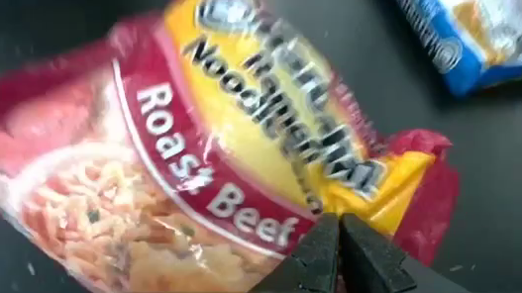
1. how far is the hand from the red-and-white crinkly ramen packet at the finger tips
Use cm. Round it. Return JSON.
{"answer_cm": 6}
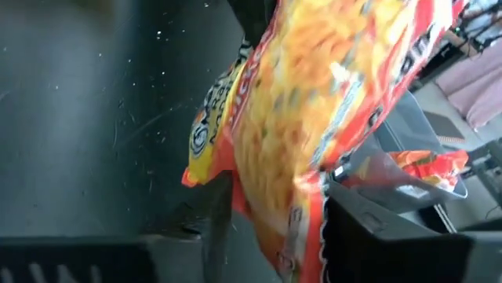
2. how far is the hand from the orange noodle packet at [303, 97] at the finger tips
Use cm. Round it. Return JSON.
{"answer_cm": 5}
